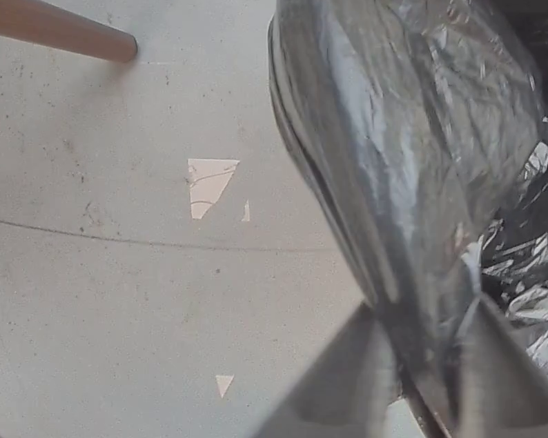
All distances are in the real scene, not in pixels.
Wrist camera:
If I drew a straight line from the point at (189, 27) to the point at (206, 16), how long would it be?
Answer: 1.9 centimetres
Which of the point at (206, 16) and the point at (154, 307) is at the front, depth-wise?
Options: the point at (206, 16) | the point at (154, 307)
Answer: the point at (206, 16)
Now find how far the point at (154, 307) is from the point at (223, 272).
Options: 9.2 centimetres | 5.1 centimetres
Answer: 9.2 centimetres
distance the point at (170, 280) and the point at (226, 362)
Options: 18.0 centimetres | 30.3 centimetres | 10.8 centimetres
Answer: 10.8 centimetres
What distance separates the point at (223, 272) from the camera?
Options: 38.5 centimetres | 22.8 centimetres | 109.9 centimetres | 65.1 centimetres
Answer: 38.5 centimetres
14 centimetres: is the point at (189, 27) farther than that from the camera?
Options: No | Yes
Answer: Yes
